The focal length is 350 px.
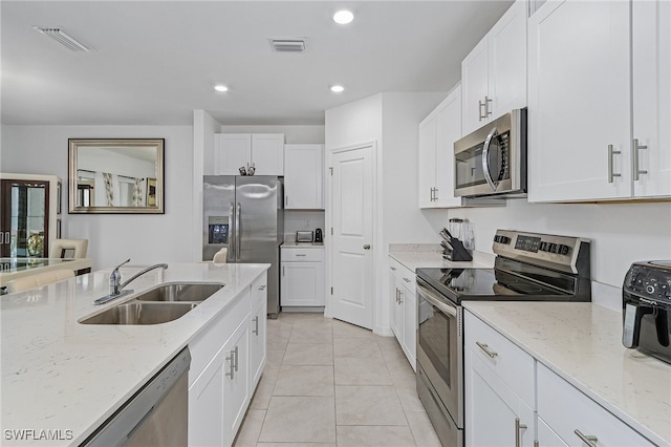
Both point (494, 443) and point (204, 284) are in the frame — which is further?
point (204, 284)

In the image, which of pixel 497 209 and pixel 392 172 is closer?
pixel 497 209

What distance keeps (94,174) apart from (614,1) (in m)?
6.02

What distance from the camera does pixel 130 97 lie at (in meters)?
4.02

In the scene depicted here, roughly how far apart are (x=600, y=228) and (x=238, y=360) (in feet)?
6.27

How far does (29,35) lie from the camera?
263 cm

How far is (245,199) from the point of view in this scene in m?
4.42

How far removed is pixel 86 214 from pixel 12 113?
155cm

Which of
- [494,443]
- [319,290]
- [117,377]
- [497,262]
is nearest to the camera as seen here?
[117,377]

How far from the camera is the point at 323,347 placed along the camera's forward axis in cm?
338

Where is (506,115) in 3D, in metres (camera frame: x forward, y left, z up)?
(1.67, -0.81, 0.51)

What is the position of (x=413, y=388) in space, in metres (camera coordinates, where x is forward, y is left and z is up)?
(2.55, -0.57, -1.20)

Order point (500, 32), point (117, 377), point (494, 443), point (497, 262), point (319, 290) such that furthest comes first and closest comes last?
1. point (319, 290)
2. point (497, 262)
3. point (500, 32)
4. point (494, 443)
5. point (117, 377)

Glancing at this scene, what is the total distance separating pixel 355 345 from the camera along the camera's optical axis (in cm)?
345

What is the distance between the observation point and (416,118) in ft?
12.5

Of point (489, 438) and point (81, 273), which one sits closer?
point (489, 438)

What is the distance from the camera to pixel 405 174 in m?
3.79

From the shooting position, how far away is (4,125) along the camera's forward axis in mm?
5188

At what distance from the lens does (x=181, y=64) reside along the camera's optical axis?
10.3 ft

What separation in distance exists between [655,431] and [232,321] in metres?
1.59

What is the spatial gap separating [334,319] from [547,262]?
2.91 metres

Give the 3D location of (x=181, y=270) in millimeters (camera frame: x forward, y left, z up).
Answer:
(2537, 1110, -337)

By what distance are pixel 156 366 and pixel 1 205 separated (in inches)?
219
